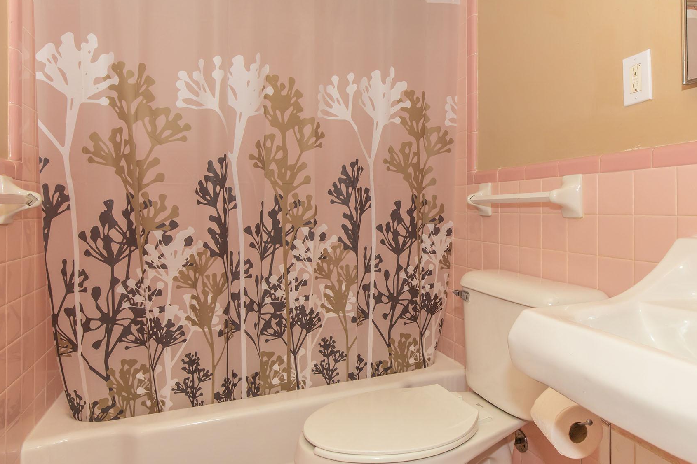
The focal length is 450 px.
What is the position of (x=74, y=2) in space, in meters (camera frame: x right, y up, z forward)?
(-0.78, 0.66, 1.36)

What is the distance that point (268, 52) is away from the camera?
59.3 inches

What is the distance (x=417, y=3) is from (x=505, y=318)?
1.21 metres

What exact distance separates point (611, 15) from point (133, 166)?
140 cm

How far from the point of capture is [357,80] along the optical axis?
1603 millimetres

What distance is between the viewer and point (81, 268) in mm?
1406

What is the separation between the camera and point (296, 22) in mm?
1533

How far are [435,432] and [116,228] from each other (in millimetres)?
1075

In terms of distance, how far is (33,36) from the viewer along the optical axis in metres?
1.37

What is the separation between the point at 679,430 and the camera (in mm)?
459

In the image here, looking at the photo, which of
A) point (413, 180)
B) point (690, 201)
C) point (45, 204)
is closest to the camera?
point (690, 201)

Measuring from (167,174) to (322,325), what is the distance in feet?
2.32

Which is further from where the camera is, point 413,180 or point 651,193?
point 413,180

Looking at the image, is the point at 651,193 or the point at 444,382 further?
the point at 444,382

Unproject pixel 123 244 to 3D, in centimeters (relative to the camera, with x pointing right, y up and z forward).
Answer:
(-66, -3, 143)

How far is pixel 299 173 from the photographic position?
1.54 m

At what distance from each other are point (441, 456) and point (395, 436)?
11 centimetres

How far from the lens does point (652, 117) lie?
0.99 m

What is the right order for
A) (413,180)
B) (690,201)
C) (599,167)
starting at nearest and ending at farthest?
(690,201) < (599,167) < (413,180)

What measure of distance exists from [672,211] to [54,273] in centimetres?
162

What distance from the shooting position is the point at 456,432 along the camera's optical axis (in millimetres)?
1118

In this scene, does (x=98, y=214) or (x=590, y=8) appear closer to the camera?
(x=590, y=8)

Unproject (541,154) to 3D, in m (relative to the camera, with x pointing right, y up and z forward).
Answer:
(0.60, 0.24, 1.34)
